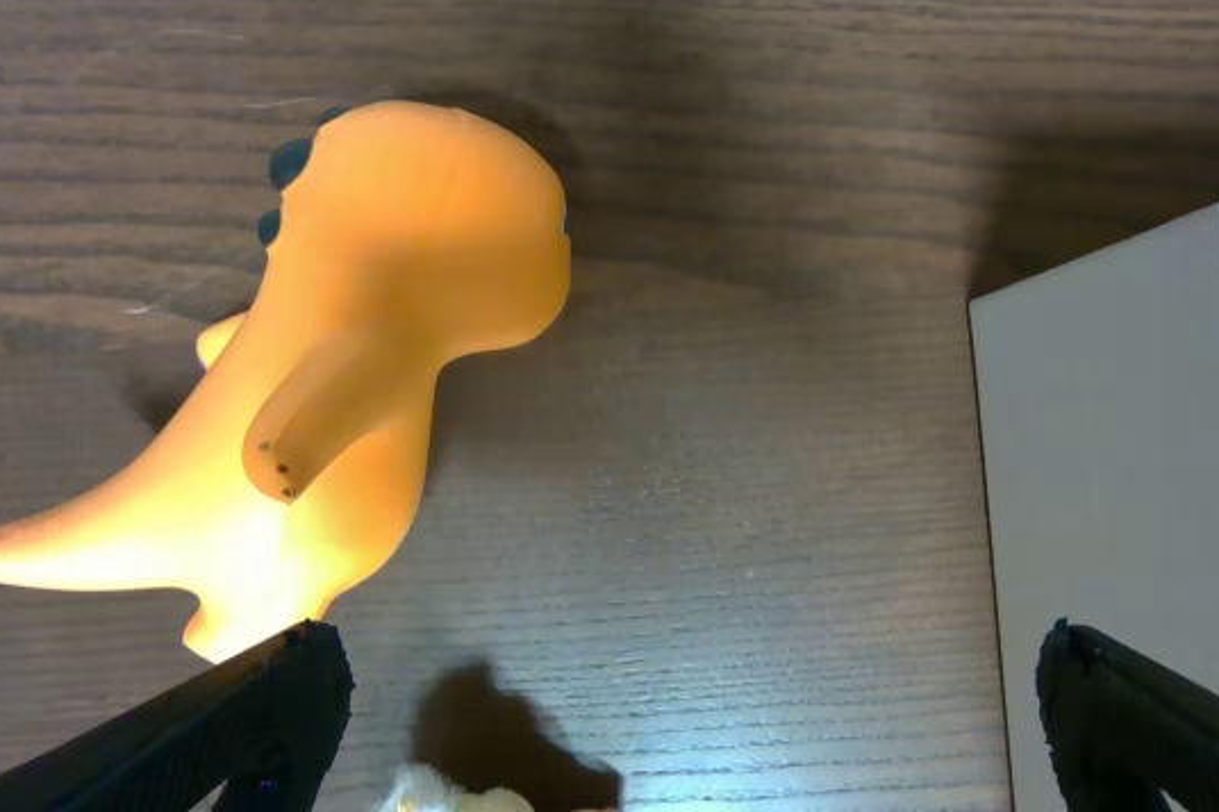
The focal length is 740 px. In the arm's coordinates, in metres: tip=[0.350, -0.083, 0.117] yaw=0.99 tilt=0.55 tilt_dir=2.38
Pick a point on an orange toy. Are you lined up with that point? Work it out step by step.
Orange toy: pixel (267, 519)
Going straight down, the gripper lands at: (635, 551)
Gap right in the picture ≈ -0.081 m
Gap up in the picture ≈ 0.014 m
Picture right, in the arm's axes = (cos(yaw), sin(yaw)) = (cos(0.99), sin(0.99)) = (0.549, 0.836)
Picture up, in the arm's axes = (-sin(yaw), cos(yaw)) = (-0.836, 0.549)
Move = gap right × picture right + gap up × picture up = -0.081 × (0.549, 0.836) + 0.014 × (-0.836, 0.549) = (-0.056, -0.060) m
Target = tip + move = (0.350, -0.083) + (-0.056, -0.060) = (0.294, -0.143) m
Distance to move = √((-0.056)² + (-0.060)²) = 0.082 m
Lined up (within 0.02 m)? 0.082 ≥ 0.02, so no
